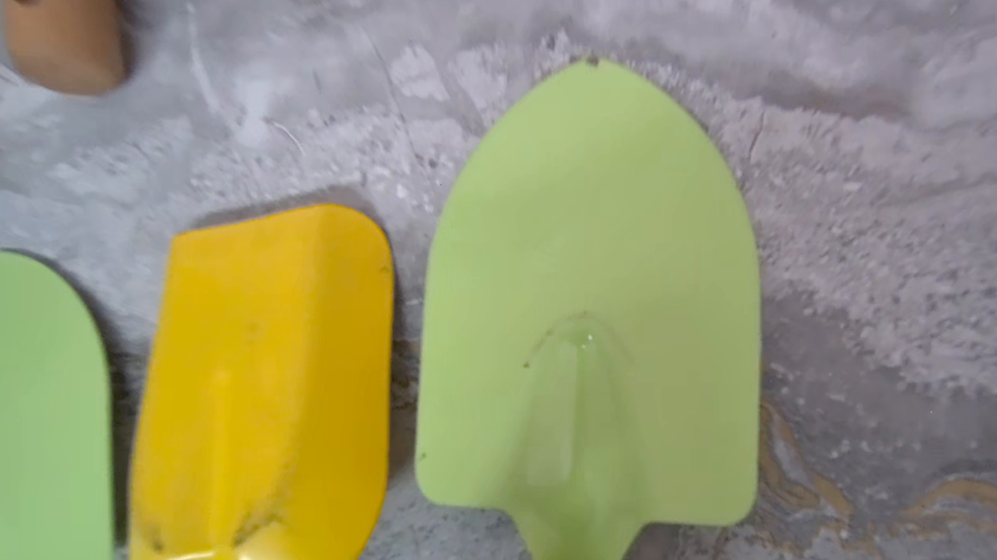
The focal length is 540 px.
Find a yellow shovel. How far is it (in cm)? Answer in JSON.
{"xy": [260, 440], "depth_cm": 11.4}
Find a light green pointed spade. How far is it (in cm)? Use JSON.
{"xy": [9, 489], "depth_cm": 13.8}
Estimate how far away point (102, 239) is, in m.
0.15
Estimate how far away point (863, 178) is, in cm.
11.6
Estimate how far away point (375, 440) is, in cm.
12.0
